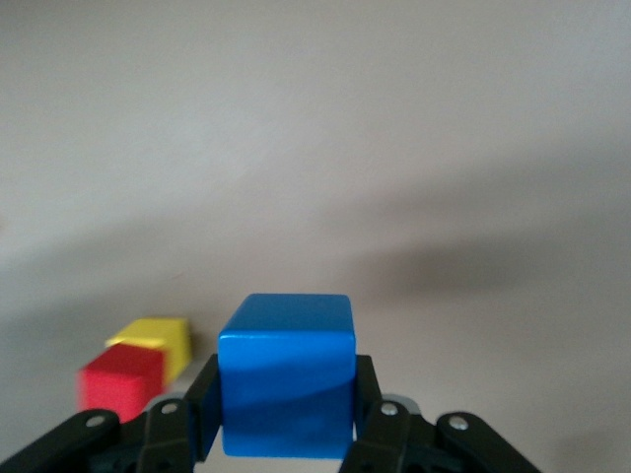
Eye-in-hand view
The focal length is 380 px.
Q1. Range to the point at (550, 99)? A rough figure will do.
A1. Estimated at 307 mm.

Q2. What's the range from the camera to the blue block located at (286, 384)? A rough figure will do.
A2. Estimated at 134 mm.

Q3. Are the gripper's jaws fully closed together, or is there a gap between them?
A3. Open, with a gap between them

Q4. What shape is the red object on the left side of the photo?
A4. The red object is shaped like a cube.

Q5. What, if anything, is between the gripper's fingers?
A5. A blue block is between the gripper's fingers.

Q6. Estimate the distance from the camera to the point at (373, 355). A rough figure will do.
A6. I'd estimate 368 mm.

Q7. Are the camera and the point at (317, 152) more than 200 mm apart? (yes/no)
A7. yes

